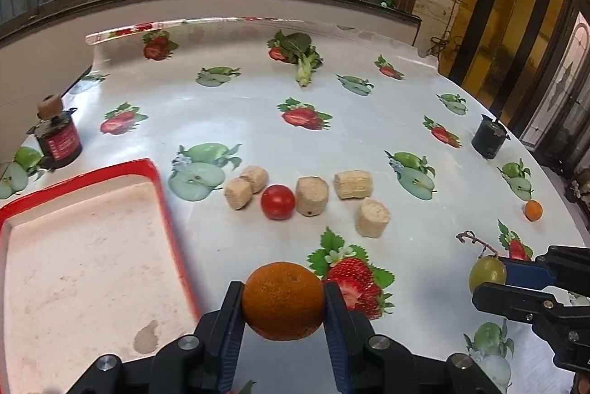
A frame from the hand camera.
Operator: I'm about to grab the orange fruit at (283, 298). How wide is it? Round it.
Robot: 3 centimeters
Operator: Of the tomato at (278, 199) and the orange fruit at (283, 298), which has the smaller depth?
Robot: The orange fruit
Operator: Is the tomato at (278, 199) more than 1.6 centimeters wide, edge to edge?
Robot: Yep
Operator: Guess how far the tray at (83, 277) is from the lens. Round it.
Robot: 20 centimeters
